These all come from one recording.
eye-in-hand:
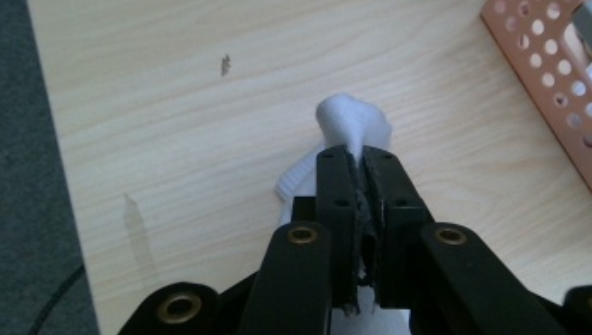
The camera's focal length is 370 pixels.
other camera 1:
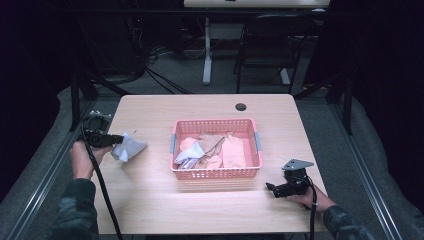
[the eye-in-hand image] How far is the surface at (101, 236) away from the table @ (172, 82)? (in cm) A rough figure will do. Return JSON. {"estimate_cm": 10}
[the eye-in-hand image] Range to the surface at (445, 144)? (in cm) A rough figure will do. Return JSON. {"estimate_cm": 24}
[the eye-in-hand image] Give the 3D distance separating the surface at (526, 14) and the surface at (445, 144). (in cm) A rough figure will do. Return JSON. {"estimate_cm": 10}
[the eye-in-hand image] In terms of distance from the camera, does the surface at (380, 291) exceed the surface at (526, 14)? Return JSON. {"estimate": false}
